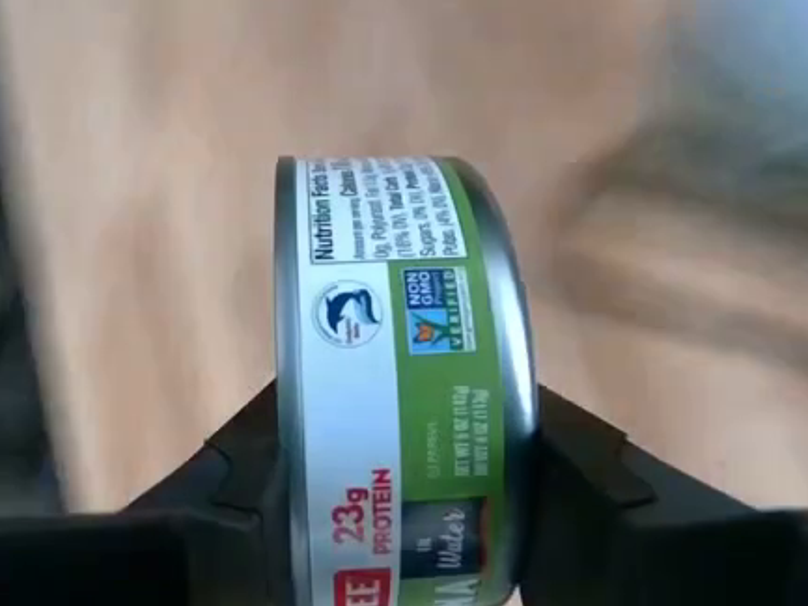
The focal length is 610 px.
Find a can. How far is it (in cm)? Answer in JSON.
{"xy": [405, 381], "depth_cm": 7.7}
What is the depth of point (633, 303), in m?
0.354
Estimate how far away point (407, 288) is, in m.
0.082
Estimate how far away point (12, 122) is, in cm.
44.0
